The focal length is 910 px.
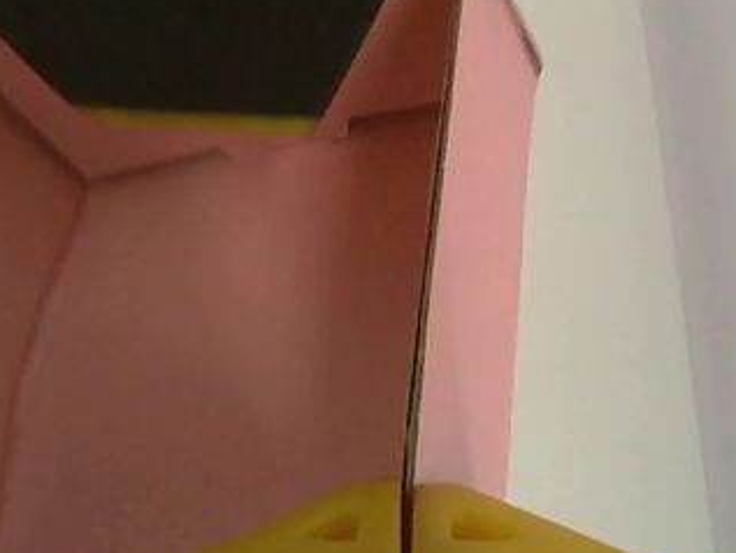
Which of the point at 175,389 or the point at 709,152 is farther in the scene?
the point at 709,152

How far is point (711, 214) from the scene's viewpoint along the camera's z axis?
1.797 ft

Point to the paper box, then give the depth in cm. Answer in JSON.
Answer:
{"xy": [226, 361], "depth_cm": 17.5}

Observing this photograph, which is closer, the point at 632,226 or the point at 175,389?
the point at 175,389

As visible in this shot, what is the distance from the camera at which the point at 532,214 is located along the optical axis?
369 millimetres

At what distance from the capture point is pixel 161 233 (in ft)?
0.638

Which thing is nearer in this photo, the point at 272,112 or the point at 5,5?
the point at 5,5

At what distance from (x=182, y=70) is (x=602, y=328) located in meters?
0.347

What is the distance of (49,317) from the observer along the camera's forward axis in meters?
0.201

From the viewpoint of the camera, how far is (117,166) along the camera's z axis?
205 millimetres

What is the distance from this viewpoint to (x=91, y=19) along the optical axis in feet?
0.316

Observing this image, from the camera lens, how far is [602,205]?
43.2 cm

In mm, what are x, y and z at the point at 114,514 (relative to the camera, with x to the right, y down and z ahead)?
(-47, 44, 176)

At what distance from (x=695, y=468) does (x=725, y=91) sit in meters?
0.220

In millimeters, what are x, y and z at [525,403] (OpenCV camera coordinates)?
(61, 48, 358)

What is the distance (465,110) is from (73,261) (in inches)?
4.42

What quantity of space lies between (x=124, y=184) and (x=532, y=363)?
0.681 feet

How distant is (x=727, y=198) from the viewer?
540 millimetres
